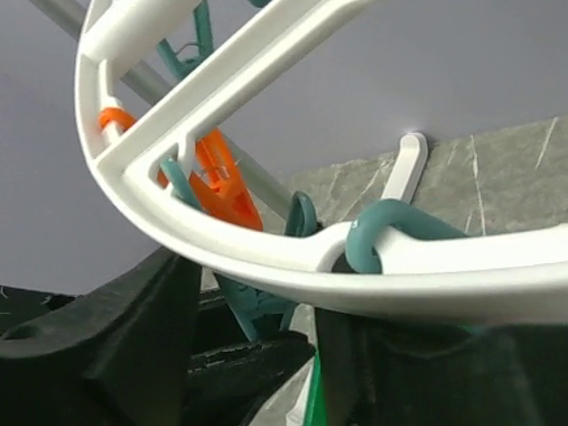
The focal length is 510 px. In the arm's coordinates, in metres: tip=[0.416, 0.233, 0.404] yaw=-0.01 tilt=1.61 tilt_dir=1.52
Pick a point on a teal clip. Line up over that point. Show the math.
Teal clip: pixel (261, 313)
Where the gripper would land: (254, 240)
Error right in the picture ≈ -0.014 m
Error up in the picture ≈ -0.010 m
Picture right, in the arm's axes = (cos(yaw), sin(yaw)) = (cos(-0.01), sin(-0.01)) = (1.000, -0.010)
Picture up, in the arm's axes = (-sin(yaw), cos(yaw)) = (0.010, 1.000)
Move = error right × picture right + error up × picture up = -0.014 × (1.000, -0.010) + (-0.010) × (0.010, 1.000) = (-0.014, -0.010) m
New position = tip + move = (0.416, 0.233) + (-0.014, -0.010) = (0.402, 0.223) m
Distance to move = √((-0.014)² + (-0.010)²) = 0.017 m
Lined up to begin with (within 0.02 m)? 0.017 < 0.02, so yes
